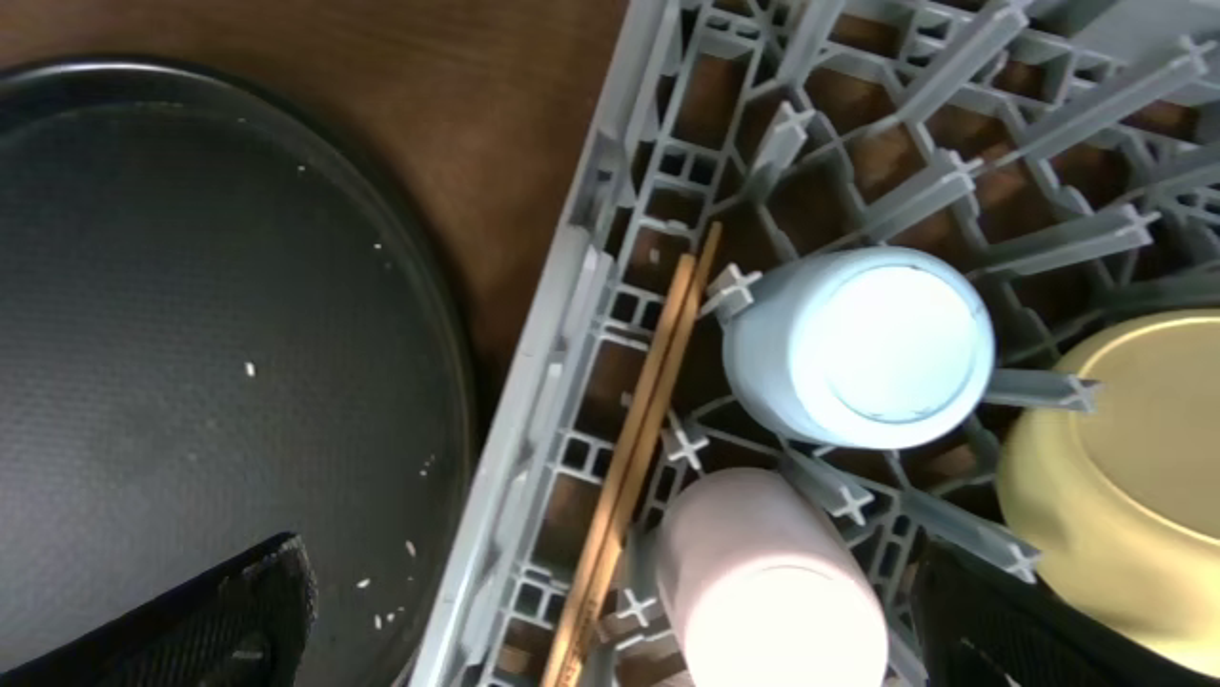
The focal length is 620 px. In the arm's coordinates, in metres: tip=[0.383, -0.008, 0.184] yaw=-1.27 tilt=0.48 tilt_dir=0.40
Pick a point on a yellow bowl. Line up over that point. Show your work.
Yellow bowl: at (1108, 479)
Where the gripper would land: (627, 446)
Error right in the picture: about 0.144 m
Error up in the picture: about 0.000 m
Picture right, in the arm's axes = (cos(yaw), sin(yaw)) = (cos(-1.27), sin(-1.27)) = (0.296, -0.955)
Picture up, in the arm's axes = (-sin(yaw), cos(yaw)) = (0.955, 0.296)
Move = error right * picture right + error up * picture up = 0.144 * (0.296, -0.955) + 0.000 * (0.955, 0.296) = (0.043, -0.138) m
New position = tip + move = (0.383, -0.008) + (0.043, -0.138) = (0.426, -0.146) m
Length of the move = sqrt(0.043^2 + (-0.138)^2) = 0.145 m
Lined up already (within 0.02 m)? 0.145 >= 0.02, so no
